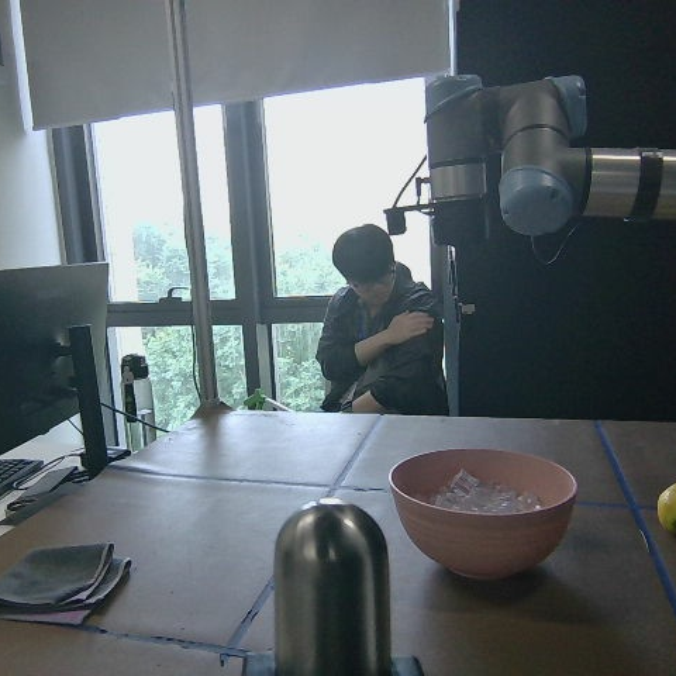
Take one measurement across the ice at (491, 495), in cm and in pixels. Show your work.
Real size ≈ 10.7 cm
Opposite edges: (443, 487), (539, 503)
Apparent size = √((539 − 443)² + (503 − 487)²) = 97 px
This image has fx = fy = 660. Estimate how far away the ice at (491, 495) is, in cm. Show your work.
Distance from the camera = focal length × real size ÷ apparent size = 660 × 10.7 ÷ 97 = 72.8 cm
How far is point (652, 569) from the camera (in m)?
0.690
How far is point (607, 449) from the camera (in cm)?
105.7
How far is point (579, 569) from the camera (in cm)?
69.8
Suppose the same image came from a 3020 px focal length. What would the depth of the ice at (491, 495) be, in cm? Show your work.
Distance from the camera = focal length × real size ÷ apparent size = 3020 × 10.7 ÷ 97 = 333.1 cm
